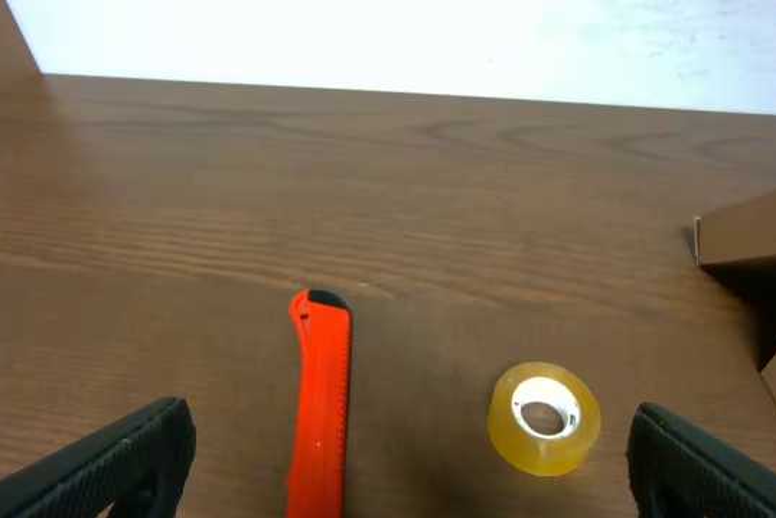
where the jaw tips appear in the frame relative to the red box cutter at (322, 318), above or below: Below.
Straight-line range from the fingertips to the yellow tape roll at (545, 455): 15 centimetres.
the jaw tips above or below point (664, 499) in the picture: Above.
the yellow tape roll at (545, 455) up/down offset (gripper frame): 11 centimetres down.
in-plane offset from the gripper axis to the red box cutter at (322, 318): 5 centimetres left and 8 centimetres down.
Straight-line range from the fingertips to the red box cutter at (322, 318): 19 centimetres.
